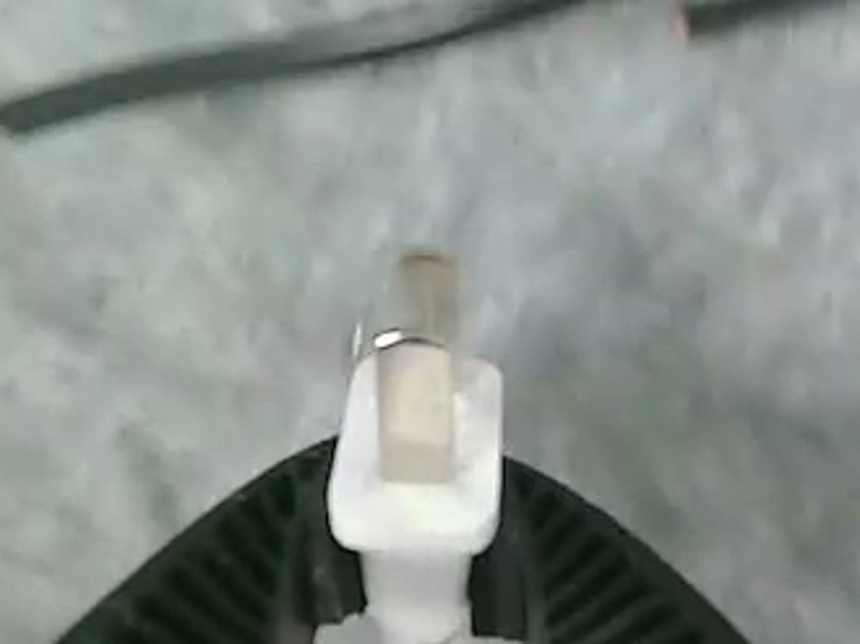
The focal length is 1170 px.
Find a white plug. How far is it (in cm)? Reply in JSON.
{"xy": [415, 460], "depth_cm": 11.2}
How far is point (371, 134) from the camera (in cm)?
13.3
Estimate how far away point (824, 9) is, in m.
0.127
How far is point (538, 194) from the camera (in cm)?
13.6
